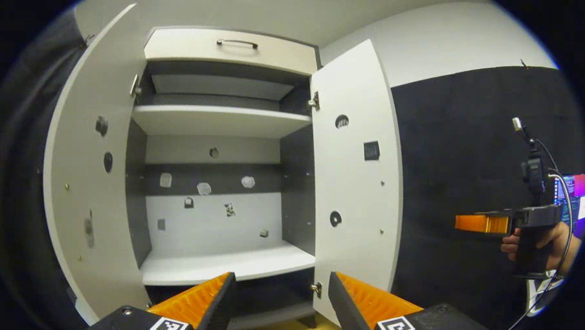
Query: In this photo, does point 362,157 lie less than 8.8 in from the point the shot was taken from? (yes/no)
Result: No.
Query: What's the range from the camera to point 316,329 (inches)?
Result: 19.0 in.
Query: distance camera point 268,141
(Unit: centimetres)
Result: 76.8 cm.
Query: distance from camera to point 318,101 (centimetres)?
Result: 52.8 cm.
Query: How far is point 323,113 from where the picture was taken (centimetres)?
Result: 50.8 cm.
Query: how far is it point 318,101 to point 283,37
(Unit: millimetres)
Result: 266 mm.
